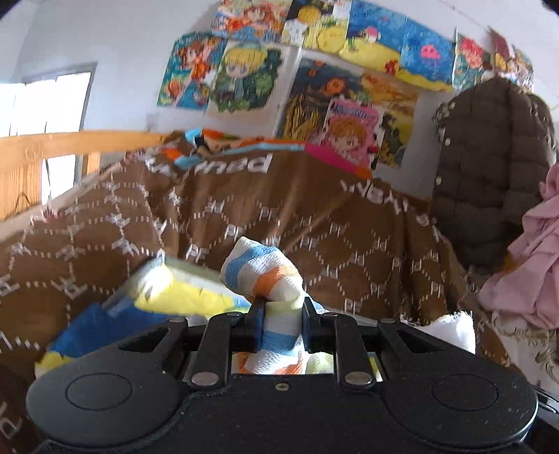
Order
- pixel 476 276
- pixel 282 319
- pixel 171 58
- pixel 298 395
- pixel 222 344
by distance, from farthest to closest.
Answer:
pixel 171 58 > pixel 476 276 > pixel 282 319 > pixel 222 344 > pixel 298 395

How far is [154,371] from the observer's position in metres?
0.059

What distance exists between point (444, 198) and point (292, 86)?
69.3 centimetres

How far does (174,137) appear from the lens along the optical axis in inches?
32.44

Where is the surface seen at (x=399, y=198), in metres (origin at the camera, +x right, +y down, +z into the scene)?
(0.310, -0.113, 0.643)

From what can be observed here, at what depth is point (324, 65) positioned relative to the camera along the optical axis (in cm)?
86.3

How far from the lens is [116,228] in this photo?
312mm

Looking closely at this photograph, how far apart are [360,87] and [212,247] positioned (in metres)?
0.884

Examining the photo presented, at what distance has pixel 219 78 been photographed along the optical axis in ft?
2.943

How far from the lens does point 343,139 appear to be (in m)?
0.949

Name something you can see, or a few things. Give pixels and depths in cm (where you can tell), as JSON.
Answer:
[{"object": "brown quilt", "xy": [266, 224], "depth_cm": 46.3}, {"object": "white gauze", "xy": [454, 330]}, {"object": "striped cloth", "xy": [260, 271], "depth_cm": 14.0}]

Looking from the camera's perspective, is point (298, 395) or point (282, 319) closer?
point (298, 395)

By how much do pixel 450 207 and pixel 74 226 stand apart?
2.925ft

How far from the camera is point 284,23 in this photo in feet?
2.626

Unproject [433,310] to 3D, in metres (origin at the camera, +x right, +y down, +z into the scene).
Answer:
(0.246, 0.113, 0.367)

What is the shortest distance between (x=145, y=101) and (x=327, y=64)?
800mm

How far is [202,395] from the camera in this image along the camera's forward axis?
0.053 m

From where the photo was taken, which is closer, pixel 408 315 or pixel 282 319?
pixel 282 319
